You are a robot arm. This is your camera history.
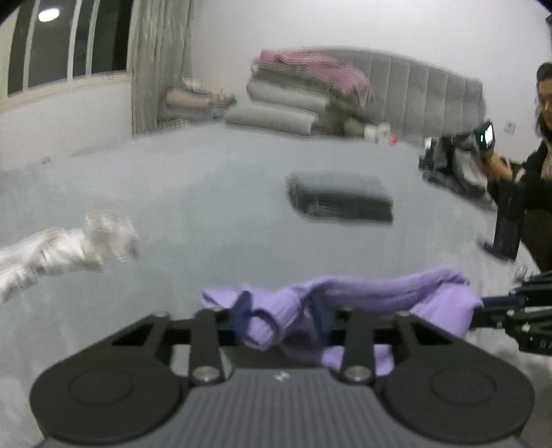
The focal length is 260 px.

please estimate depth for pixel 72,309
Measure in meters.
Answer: About 0.2 m
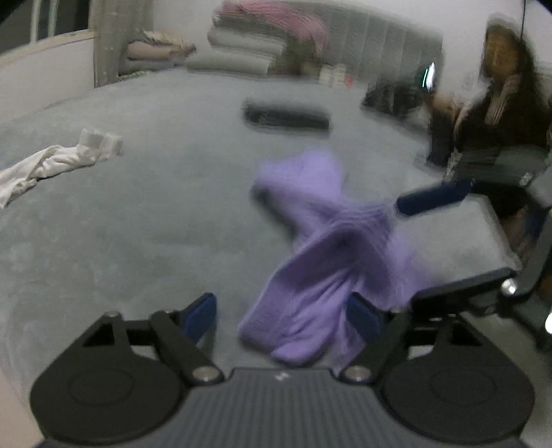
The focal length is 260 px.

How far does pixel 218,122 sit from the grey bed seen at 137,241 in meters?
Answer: About 0.4 m
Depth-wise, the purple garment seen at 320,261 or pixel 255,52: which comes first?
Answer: The purple garment seen at 320,261
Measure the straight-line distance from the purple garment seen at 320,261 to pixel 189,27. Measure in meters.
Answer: About 2.8 m
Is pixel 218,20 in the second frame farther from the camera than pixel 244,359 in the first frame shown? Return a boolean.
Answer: True
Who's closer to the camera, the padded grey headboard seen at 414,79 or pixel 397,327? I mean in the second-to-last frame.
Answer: Pixel 397,327
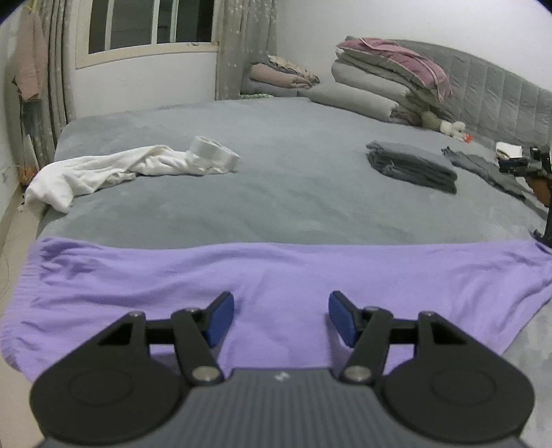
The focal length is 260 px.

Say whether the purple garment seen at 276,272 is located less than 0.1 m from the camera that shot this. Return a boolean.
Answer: False
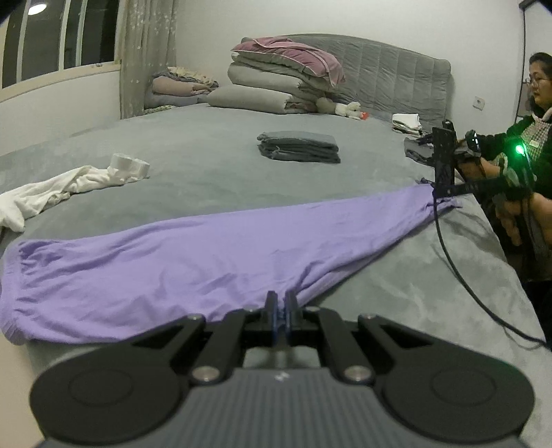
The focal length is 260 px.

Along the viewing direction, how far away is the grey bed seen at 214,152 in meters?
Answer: About 0.6 m
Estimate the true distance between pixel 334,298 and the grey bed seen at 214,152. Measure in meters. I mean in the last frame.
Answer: About 0.5 m
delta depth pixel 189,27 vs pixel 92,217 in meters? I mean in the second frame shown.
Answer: About 1.6 m
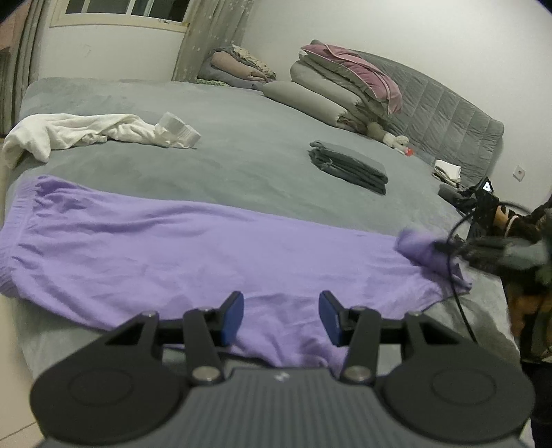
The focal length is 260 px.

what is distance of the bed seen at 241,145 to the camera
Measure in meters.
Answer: About 0.5 m
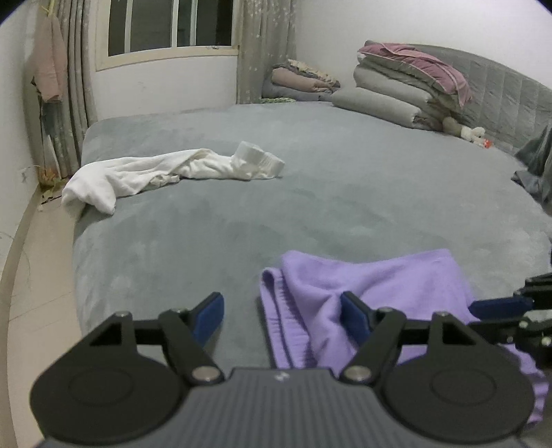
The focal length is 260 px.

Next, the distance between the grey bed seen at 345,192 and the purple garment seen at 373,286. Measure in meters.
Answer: About 0.2 m
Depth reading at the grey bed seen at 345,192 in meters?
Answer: About 0.4 m
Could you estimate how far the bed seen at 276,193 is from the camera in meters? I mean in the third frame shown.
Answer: About 0.3 m
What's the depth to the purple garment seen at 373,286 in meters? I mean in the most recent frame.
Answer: About 0.2 m
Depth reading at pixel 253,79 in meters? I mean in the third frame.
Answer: About 2.2 m
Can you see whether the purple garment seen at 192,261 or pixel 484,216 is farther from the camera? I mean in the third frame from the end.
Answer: Pixel 484,216
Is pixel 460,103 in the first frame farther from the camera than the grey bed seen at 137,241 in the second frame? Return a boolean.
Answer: True
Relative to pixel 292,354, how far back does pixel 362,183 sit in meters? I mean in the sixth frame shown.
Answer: About 0.3 m
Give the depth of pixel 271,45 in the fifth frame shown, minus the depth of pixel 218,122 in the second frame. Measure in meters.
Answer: 1.7 m
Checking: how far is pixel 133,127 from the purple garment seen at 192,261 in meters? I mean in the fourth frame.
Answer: About 1.0 m
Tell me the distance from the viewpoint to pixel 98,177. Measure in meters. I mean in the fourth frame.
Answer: About 0.4 m
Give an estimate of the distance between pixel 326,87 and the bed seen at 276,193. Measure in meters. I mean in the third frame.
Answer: About 1.4 m
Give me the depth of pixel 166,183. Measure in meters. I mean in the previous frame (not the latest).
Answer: About 0.3 m
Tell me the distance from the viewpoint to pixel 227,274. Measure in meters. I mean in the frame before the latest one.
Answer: About 0.2 m
